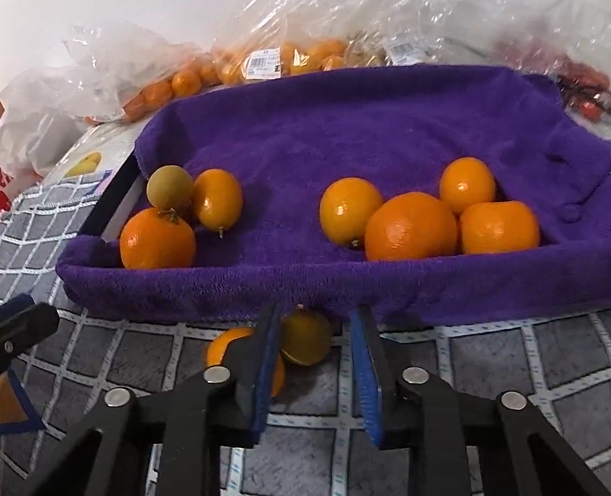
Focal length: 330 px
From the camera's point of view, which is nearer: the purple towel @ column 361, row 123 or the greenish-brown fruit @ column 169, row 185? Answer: The greenish-brown fruit
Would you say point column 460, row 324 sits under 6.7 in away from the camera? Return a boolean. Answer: True
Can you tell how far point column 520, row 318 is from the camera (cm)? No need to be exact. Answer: 12 cm
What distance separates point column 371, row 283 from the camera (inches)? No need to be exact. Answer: 5 in
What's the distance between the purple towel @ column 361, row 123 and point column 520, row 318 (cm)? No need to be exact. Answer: 19 cm
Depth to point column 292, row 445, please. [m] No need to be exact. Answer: 0.11 m
